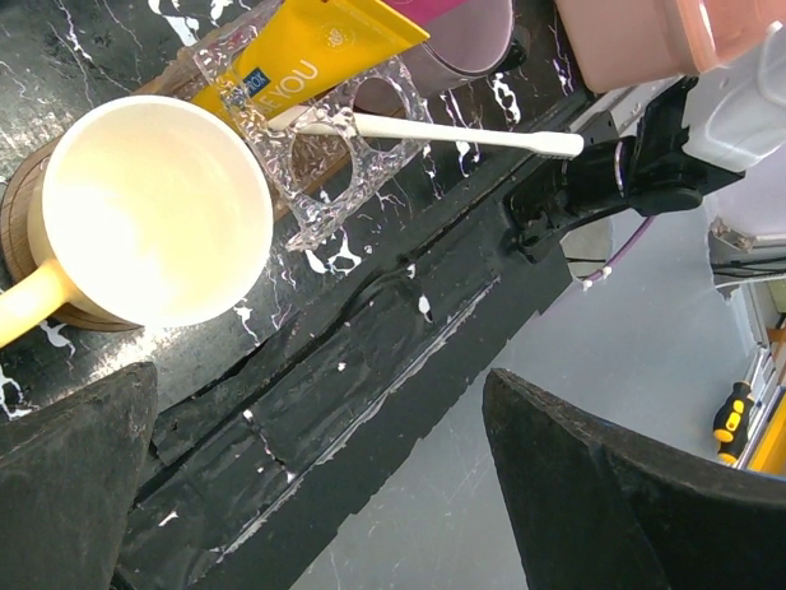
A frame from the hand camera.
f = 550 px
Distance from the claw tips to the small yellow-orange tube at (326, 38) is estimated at 12.5 centimeters.
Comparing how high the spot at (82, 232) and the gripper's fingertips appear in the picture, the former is higher.
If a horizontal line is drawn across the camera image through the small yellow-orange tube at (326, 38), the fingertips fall below it.
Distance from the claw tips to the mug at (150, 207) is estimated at 9.6 centimeters.
